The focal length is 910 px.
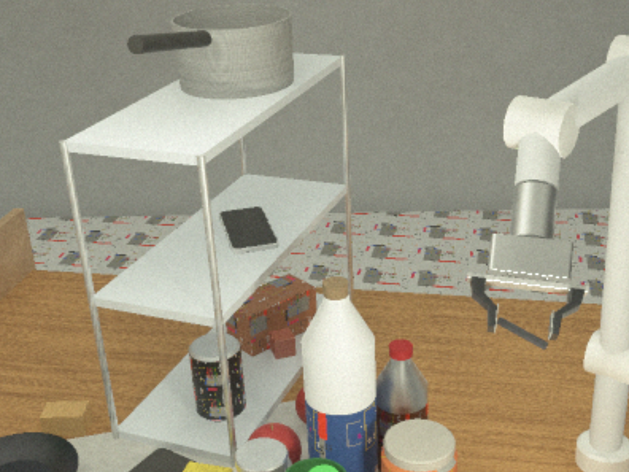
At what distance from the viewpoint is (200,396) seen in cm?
130.2

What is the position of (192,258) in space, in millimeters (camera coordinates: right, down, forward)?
(-174, 32, 1309)

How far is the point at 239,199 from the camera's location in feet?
4.914

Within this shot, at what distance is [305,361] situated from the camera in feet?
3.537

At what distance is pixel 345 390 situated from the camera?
3.499 feet

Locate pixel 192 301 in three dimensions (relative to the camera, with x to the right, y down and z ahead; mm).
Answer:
(-159, 85, 1194)

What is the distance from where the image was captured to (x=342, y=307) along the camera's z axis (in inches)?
41.43

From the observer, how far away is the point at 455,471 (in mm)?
1028

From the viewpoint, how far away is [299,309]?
1504mm

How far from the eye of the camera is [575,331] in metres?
1.515

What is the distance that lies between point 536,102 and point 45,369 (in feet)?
3.103

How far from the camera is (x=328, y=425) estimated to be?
109.1cm

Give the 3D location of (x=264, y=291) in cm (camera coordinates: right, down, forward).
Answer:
(-8.3, 9.2, 150.7)
